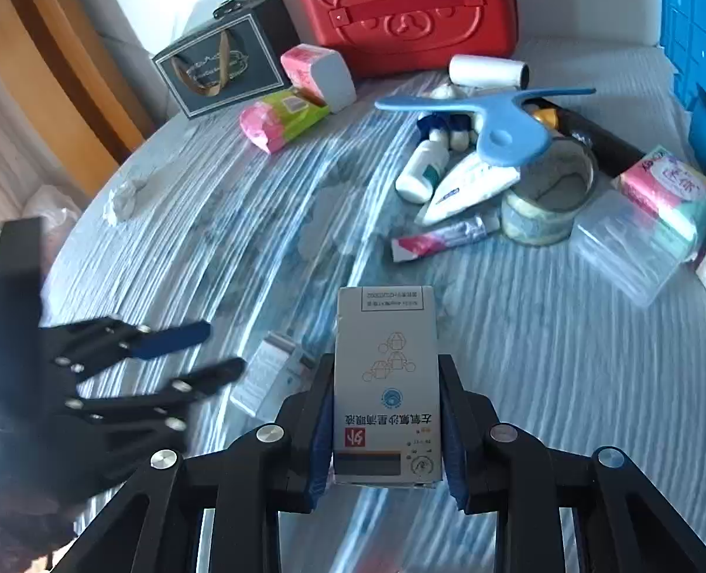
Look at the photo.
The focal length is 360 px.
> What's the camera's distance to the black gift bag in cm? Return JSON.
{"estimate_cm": 54}
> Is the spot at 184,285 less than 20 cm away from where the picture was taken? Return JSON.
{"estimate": false}
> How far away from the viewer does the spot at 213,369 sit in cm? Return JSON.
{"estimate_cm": 19}
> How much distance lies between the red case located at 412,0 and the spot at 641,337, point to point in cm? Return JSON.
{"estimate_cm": 46}
